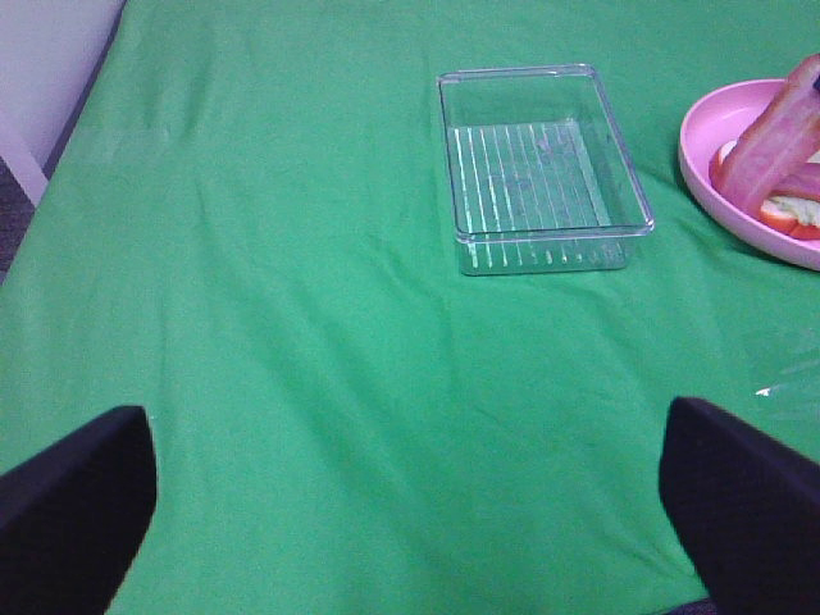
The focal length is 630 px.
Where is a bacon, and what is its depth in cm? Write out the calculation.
Position in the image: (782, 140)
Edges: (760, 117), (809, 155)
Span in the image = sqrt((809 - 760)^2 + (155 - 117)^2) = 62 px
Physical span ≈ 4.4 cm
Distance = focal length * physical span / span in the image = 630 * 4.4 / 62 = 44.7 cm
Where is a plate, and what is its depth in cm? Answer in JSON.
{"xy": [715, 121], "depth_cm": 54.2}
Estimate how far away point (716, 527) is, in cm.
10.4
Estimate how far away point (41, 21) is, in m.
0.565
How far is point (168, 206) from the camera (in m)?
0.511
